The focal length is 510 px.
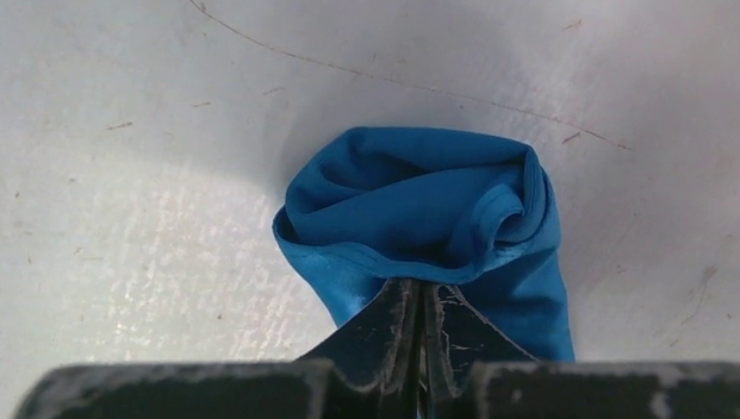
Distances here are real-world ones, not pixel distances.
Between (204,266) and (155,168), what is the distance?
3.4cm

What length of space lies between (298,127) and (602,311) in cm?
17.0

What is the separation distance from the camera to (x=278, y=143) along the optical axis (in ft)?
0.45

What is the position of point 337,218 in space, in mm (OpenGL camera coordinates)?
(-8, -2, -137)

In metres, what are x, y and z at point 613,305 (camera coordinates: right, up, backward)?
(0.113, -0.045, -0.226)

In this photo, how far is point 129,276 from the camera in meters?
0.15

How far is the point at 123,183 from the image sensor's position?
5.16 inches

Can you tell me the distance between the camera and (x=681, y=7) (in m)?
0.14

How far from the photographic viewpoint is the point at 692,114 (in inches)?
6.70

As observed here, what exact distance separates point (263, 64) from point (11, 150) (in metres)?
0.06

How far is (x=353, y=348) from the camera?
0.271ft

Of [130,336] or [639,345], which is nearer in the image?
[130,336]

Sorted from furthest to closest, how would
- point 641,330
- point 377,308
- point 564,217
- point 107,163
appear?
point 641,330, point 564,217, point 107,163, point 377,308

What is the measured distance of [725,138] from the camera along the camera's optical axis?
0.598ft

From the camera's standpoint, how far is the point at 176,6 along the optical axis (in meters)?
0.11

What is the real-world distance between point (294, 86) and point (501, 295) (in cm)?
9.6

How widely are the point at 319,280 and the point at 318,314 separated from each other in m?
0.03

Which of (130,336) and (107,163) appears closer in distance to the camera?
(107,163)

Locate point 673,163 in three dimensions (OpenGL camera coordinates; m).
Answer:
(0.115, 0.017, -0.182)

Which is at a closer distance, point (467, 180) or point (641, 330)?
point (467, 180)

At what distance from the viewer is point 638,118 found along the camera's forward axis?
0.539 feet

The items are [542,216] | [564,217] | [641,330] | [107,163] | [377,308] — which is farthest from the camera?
[641,330]

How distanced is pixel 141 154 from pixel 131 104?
13 millimetres
